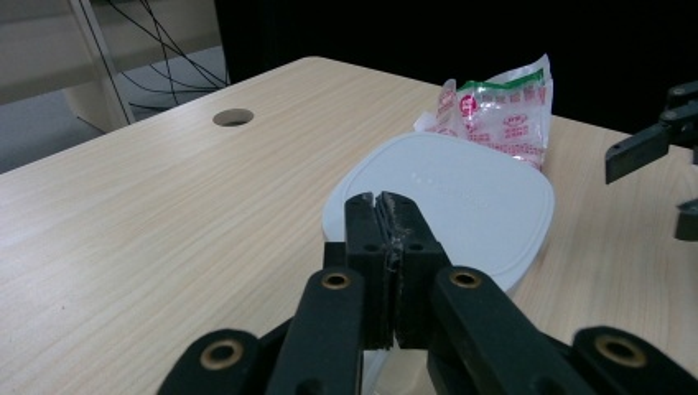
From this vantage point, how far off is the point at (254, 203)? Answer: Looks like 31.3 centimetres.
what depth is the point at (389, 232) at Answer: 9.2 centimetres, roughly.
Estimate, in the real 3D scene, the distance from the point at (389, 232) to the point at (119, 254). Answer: Looks like 25.0 centimetres.
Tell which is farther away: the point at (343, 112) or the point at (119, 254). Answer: It's the point at (343, 112).
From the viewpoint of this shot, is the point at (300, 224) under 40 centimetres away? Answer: Yes
